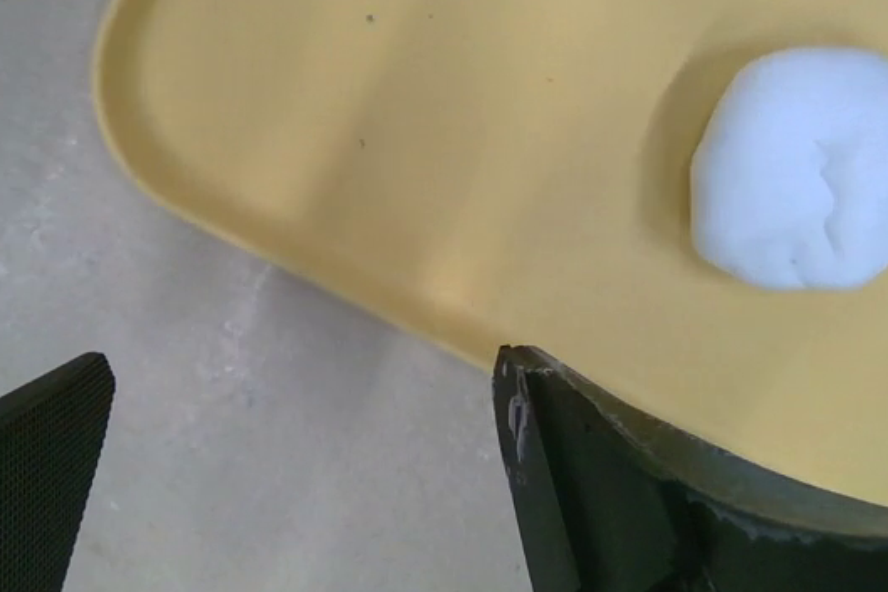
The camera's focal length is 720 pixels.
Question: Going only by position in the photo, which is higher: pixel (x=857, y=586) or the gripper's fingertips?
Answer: the gripper's fingertips

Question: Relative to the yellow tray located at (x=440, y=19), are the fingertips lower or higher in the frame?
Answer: lower

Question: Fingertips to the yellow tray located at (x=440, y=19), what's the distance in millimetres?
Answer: around 89 mm

